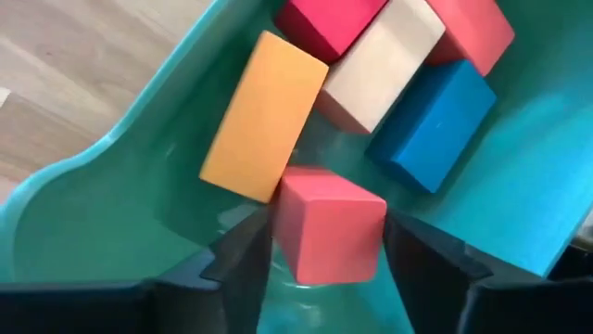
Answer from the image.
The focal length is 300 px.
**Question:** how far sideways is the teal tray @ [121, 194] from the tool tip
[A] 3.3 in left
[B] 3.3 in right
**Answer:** [A] 3.3 in left

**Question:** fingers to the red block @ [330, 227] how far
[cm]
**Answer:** 1.0 cm.

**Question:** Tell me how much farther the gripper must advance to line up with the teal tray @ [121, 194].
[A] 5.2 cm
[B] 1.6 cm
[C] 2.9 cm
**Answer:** [B] 1.6 cm

